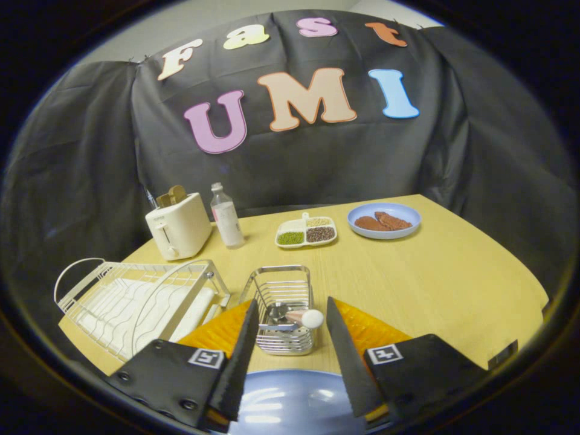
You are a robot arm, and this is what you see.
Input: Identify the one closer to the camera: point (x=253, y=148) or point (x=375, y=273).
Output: point (x=375, y=273)
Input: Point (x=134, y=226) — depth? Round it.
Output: 0.74m
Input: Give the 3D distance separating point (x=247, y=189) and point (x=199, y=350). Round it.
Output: 0.77m
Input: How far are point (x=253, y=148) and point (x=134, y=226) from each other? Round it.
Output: 0.70m
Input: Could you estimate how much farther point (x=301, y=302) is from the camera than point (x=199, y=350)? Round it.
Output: 0.21m
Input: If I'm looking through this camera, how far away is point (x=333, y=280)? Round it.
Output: 0.33m
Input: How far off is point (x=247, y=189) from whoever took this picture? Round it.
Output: 0.80m
